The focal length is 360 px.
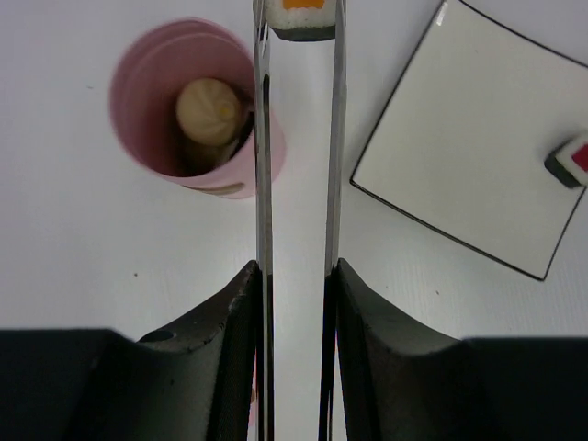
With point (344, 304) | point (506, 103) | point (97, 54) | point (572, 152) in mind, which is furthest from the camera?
point (97, 54)

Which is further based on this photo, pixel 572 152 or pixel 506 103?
pixel 506 103

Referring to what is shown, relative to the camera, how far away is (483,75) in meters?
0.366

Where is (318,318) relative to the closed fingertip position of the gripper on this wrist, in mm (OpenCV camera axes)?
(22, 82, 228)

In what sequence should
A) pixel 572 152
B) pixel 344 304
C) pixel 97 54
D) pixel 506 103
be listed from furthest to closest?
pixel 97 54 → pixel 506 103 → pixel 572 152 → pixel 344 304

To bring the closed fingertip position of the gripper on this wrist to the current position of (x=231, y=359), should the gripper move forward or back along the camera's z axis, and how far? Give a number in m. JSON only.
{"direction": "back", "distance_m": 0.081}

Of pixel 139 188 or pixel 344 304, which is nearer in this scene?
pixel 344 304

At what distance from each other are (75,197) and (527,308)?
495mm

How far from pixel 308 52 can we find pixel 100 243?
0.997 ft

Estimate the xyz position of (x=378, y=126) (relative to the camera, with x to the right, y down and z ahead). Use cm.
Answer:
(8.2, -9.8, 37.0)

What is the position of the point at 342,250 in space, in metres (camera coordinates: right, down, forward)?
(0.045, 0.030, 0.378)

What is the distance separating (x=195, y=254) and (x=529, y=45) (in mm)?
406

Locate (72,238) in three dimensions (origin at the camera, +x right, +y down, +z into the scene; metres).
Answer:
(-0.248, 0.018, 0.390)

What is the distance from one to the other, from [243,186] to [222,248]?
0.335 ft

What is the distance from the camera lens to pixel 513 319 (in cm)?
36.8

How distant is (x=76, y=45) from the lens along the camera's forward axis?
1.296 feet

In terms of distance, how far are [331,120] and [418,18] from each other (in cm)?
14.3

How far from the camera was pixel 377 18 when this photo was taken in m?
0.380

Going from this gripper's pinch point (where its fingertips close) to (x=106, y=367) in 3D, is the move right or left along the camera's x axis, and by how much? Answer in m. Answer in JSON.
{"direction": "left", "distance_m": 0.016}

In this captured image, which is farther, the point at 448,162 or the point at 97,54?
the point at 97,54

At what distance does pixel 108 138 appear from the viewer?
391 mm

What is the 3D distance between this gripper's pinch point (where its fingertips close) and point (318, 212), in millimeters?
233

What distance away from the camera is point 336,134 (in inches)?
14.90

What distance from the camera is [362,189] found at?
0.364 metres

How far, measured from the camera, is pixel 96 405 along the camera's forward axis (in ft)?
0.103

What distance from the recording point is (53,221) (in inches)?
15.42
